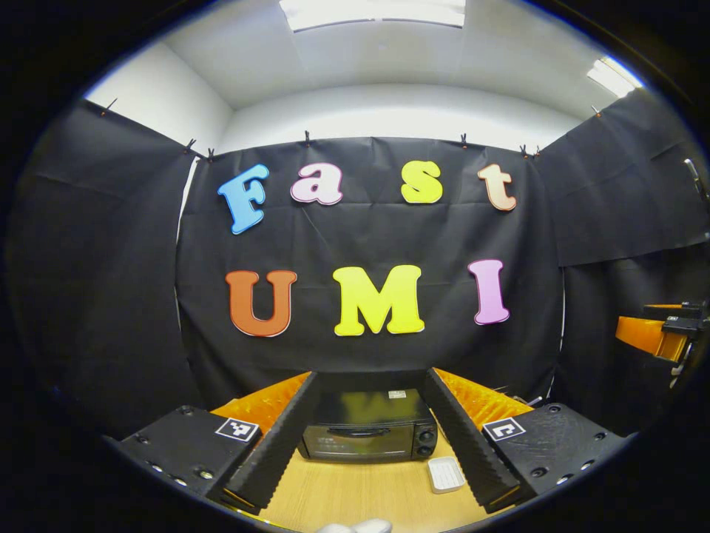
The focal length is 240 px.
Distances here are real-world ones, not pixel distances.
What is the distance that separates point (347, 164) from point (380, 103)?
2.046 feet

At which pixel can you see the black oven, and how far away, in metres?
(368, 435), 0.371 metres

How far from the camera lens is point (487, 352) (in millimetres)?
779

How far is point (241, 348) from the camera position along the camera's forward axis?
0.811 meters

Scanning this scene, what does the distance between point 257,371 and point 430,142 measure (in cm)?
139.1

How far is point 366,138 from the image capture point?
3.176 feet

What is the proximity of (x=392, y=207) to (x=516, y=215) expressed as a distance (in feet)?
1.800

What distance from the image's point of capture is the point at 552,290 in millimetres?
713

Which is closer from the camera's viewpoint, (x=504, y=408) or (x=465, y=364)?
(x=504, y=408)

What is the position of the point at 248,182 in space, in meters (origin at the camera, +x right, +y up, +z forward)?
(-0.494, 0.434, 0.939)

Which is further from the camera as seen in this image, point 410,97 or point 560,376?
point 410,97

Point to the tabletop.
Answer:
(364,491)

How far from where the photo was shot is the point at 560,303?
2.268 feet

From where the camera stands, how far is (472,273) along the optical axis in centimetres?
83.4

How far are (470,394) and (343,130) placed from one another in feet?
4.181

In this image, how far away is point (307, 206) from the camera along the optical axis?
909 mm

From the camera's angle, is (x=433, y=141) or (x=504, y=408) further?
(x=433, y=141)

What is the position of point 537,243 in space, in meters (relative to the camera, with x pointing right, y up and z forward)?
(0.761, 0.120, 0.773)

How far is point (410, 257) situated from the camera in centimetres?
87.1
